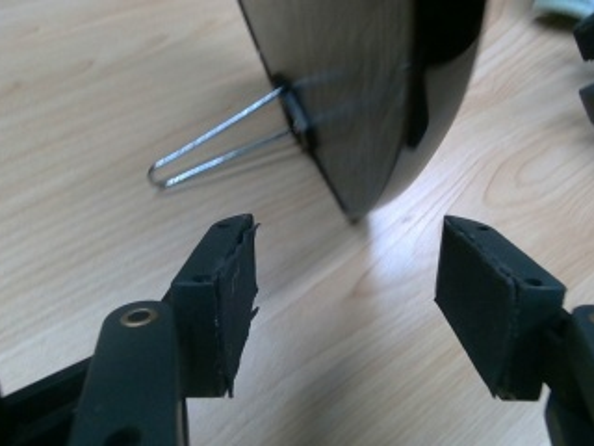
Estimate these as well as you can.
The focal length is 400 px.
distance camera to the surface at [114, 103] (m):
0.227
distance camera to the surface at [80, 175] (m):
0.193
distance camera to the surface at [581, 39] (m):
0.225
distance camera to the surface at [166, 134] (m):
0.210
distance camera to the surface at [307, 266] (m):
0.160
